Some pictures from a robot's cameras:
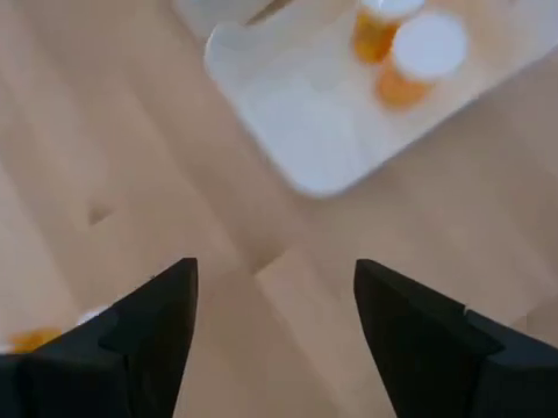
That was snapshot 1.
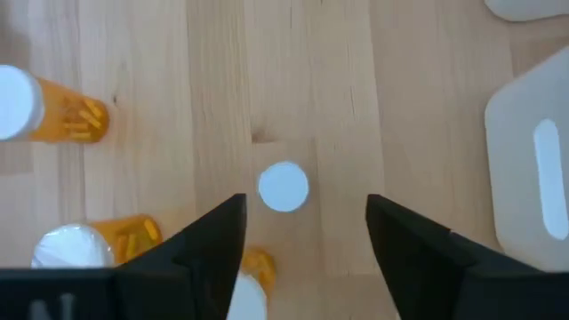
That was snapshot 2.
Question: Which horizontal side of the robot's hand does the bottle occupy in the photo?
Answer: Left

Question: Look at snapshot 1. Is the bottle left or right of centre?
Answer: Right

